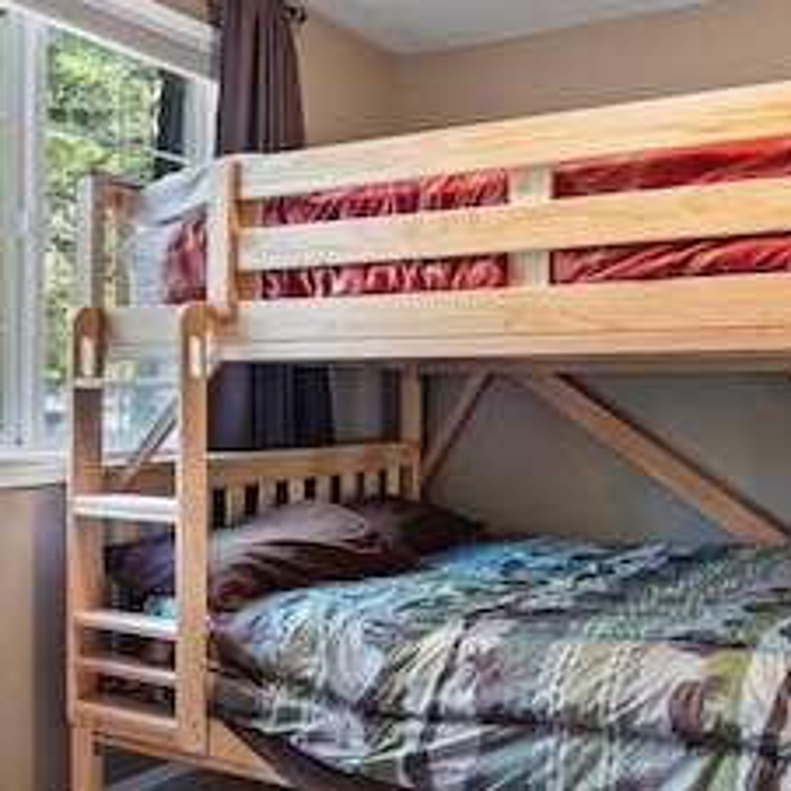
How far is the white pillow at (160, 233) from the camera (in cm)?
246.3
